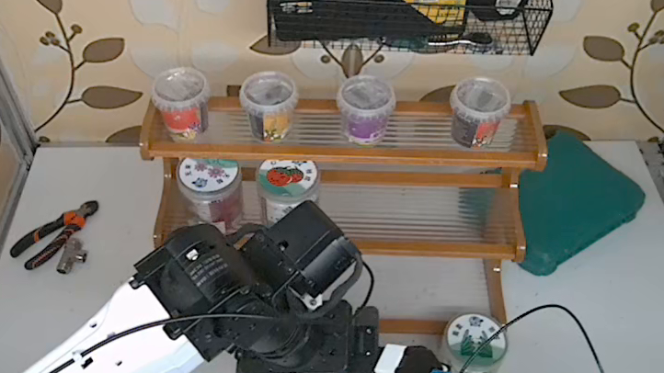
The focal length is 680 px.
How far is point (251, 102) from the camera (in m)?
0.795
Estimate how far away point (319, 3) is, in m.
0.840
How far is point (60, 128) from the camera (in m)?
1.233
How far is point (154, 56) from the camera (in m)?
1.125
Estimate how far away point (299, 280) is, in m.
0.511
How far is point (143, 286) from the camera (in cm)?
45.1
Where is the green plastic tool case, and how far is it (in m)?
(570, 201), 0.764 m
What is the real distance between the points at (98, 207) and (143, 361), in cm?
76.8
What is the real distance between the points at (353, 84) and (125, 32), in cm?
45.3
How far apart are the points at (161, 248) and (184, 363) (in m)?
0.085
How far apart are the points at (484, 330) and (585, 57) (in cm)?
52.5
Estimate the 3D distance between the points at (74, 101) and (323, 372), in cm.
81.4
